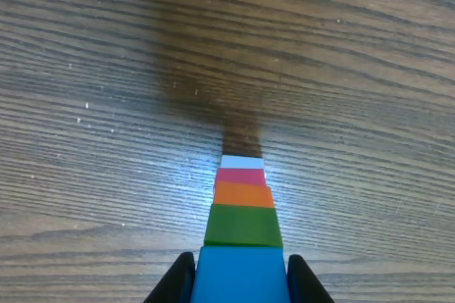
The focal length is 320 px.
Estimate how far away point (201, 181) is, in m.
0.206
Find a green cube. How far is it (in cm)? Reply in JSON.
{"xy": [241, 225], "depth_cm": 10.8}
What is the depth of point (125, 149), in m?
0.199
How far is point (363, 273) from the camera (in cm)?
23.1
